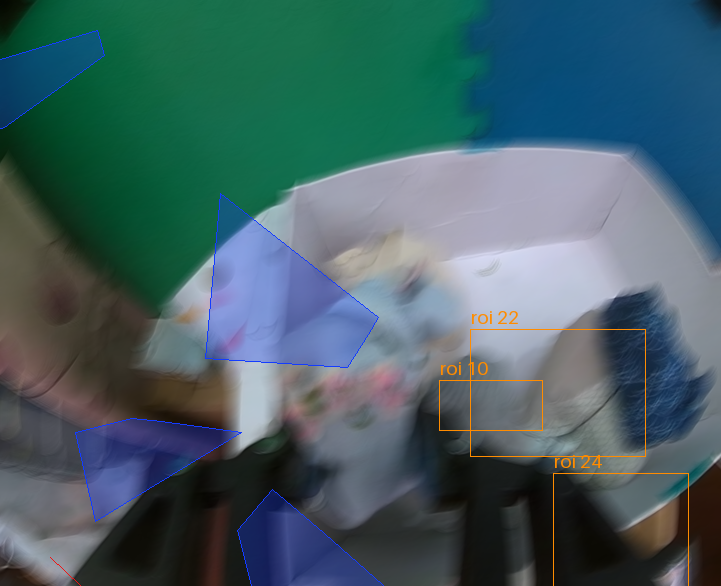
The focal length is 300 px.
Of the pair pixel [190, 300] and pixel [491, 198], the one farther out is pixel [190, 300].
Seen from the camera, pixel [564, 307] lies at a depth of 8.9 inches.
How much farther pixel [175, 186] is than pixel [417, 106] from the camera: 2.1 inches.
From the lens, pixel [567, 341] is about 5.9 inches away.
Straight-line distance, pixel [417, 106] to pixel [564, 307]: 10.4 inches.
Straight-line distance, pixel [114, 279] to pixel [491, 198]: 25.0 inches.
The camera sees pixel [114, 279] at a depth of 17.5 inches.
